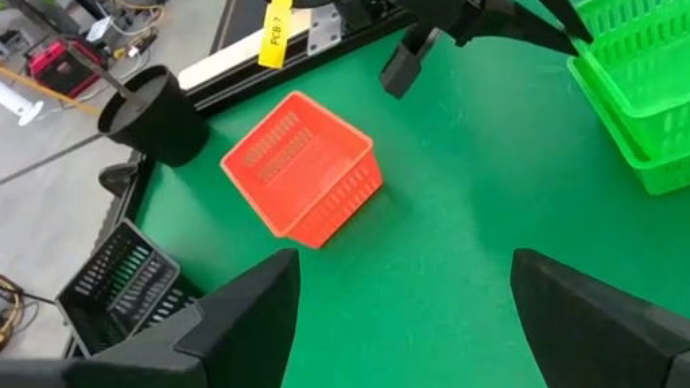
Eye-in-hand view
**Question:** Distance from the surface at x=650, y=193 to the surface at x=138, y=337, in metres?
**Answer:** 0.322 m

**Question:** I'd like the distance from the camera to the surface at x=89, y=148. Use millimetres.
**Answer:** It's 3202 mm away.

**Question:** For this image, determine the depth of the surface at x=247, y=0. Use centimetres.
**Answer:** Around 327.6 cm.

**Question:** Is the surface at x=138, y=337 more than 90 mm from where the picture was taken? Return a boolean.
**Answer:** False

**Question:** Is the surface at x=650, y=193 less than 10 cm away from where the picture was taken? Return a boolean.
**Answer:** False

